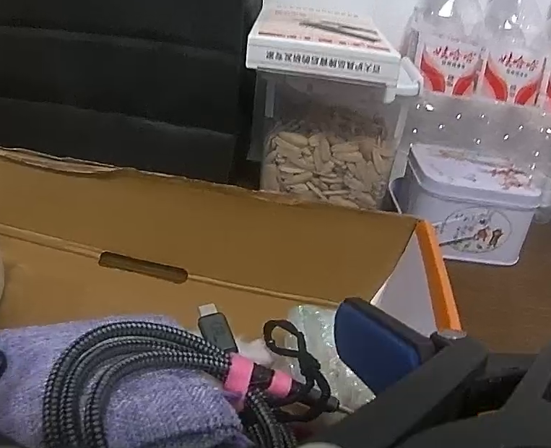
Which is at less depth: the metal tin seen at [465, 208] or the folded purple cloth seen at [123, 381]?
the folded purple cloth

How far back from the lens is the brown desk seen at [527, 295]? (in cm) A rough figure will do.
approx. 37 cm

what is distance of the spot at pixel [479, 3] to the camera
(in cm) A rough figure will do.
approx. 41 cm

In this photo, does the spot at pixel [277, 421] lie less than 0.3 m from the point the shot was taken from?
yes

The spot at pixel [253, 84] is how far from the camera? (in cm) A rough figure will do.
approx. 39 cm

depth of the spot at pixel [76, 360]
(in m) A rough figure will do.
approx. 0.16 m

